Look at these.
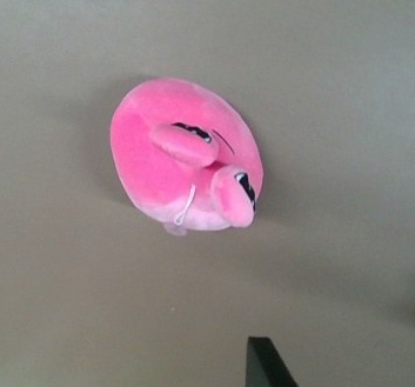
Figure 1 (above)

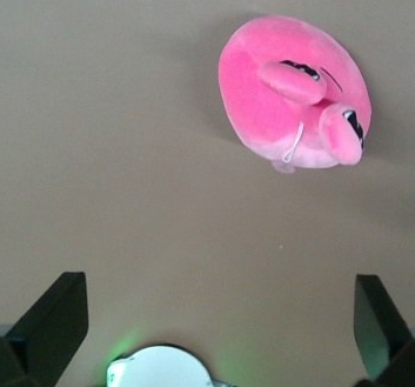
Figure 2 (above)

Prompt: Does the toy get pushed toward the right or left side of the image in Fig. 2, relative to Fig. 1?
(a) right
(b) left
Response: (a)

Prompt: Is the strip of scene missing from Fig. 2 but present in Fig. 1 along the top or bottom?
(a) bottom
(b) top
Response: (b)

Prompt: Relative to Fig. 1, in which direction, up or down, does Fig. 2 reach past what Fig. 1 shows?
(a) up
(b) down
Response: (b)

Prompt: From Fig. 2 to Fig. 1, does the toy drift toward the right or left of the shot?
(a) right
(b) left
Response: (b)

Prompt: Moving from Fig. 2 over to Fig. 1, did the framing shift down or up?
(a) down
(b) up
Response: (b)

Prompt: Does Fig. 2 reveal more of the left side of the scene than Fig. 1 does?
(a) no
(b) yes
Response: (b)

